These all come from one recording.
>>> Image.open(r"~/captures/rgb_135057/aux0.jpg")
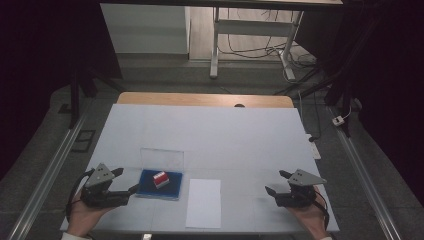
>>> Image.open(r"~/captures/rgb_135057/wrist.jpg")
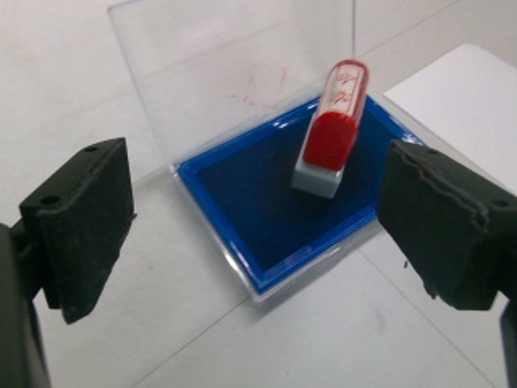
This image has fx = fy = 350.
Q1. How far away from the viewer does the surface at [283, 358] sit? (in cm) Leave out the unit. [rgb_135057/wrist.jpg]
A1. 16.0

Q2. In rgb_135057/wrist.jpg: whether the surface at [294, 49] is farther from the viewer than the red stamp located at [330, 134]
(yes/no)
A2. yes

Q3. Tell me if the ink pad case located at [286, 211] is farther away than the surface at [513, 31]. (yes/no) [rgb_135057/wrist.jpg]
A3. no

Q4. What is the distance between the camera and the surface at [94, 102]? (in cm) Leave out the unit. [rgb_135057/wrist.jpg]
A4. 23.4

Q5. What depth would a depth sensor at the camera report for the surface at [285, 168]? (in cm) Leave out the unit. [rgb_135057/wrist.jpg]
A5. 19.8

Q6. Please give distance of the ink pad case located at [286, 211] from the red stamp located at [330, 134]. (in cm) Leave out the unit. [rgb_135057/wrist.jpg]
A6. 4.9

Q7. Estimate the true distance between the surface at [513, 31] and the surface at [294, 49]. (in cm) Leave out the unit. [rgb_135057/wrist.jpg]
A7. 18.6

